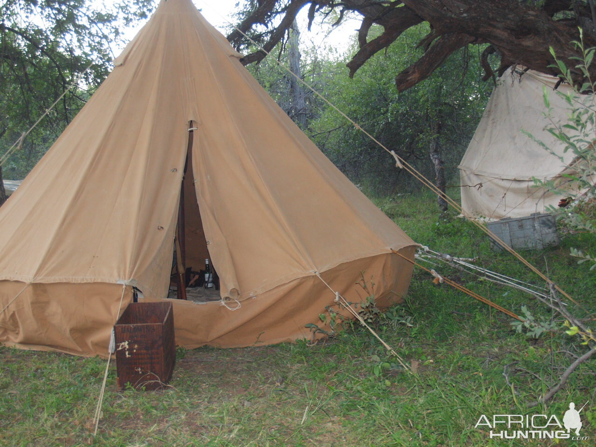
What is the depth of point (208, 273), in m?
4.930
